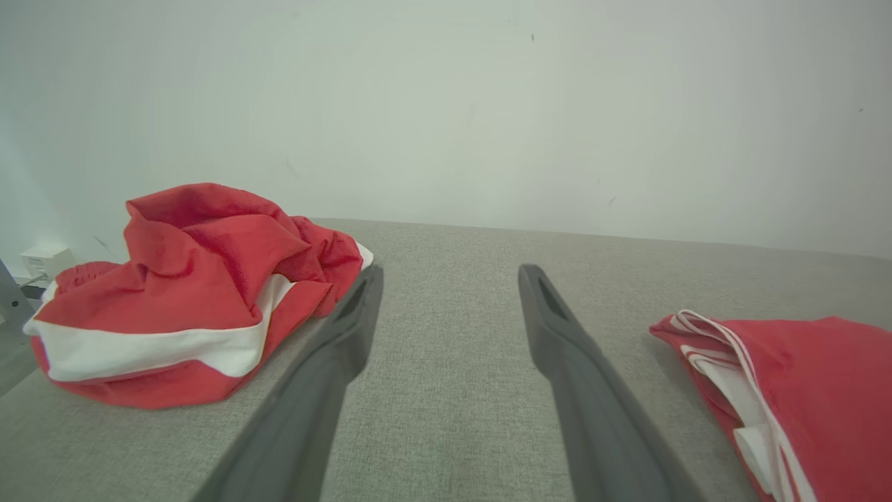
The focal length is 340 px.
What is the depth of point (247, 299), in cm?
21.5
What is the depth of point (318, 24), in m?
0.497
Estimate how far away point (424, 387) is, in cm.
22.4
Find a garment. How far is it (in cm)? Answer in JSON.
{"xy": [159, 328], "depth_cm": 18.8}
